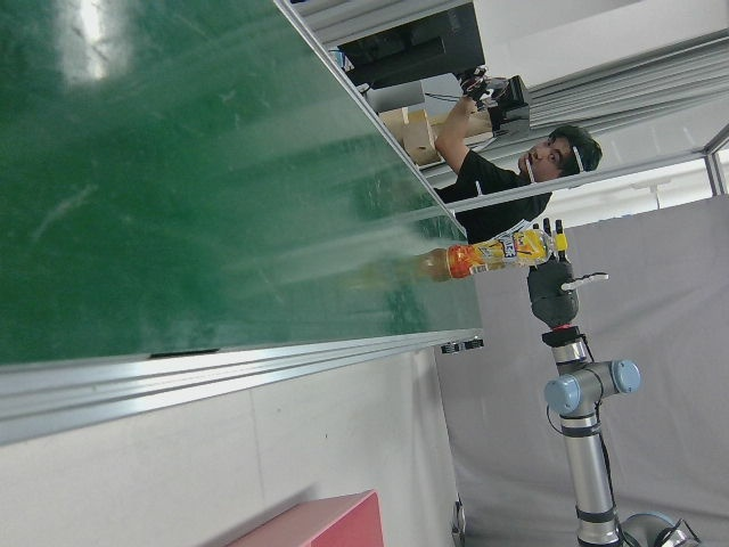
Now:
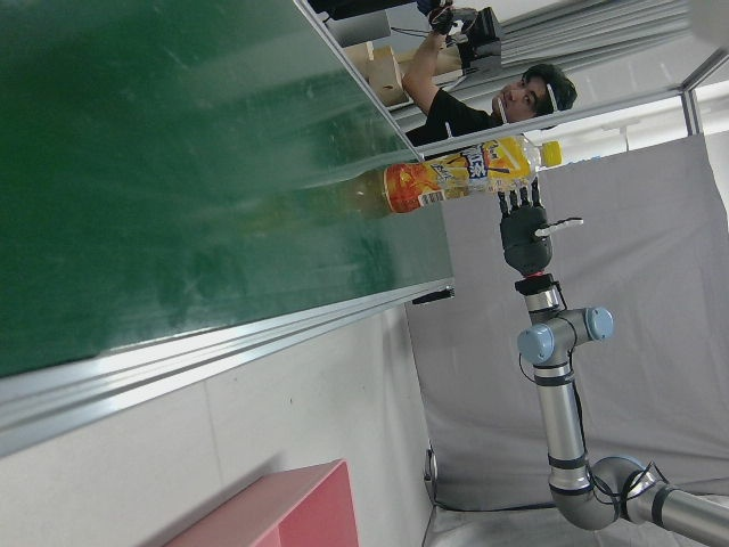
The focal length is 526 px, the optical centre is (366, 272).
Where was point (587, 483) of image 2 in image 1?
[616, 538]
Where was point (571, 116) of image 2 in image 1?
[597, 177]
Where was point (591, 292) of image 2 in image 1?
[620, 347]
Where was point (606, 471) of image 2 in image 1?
[636, 527]
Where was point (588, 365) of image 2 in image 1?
[618, 420]
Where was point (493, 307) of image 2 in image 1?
[522, 359]
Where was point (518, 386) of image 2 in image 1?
[547, 440]
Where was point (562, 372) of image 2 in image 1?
[588, 423]
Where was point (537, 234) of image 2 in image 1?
[563, 288]
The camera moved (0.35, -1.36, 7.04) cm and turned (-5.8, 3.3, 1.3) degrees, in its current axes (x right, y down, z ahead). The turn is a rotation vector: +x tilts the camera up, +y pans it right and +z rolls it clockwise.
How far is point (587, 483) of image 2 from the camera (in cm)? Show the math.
Same point in image 1: (616, 538)
Lens distortion: small
Without the rotation = (616, 538) rotated by (5.8, -3.3, -1.3) degrees = (575, 464)
Parallax in y = 464 - 483 = -19 px
Pixels from centre = 464 - 272 = 192 px
Depth = (focal length × move down - pixels from centre × move ahead) / parallax = (526 × (-1.36) - 192 × 7.04) / (-19) = (-715.36 - 1351.68) / (-19) = -2067.04 / (-19) = 108.8 cm
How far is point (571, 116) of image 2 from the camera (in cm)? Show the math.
Same point in image 1: (597, 177)
Lens distortion: small
Without the rotation = (597, 177) rotated by (5.8, -3.3, -1.3) degrees = (564, 119)
Parallax in x = 564 - 571 = -7 px, too small to triangulate
Depth by eye ≈ 146.6 cm
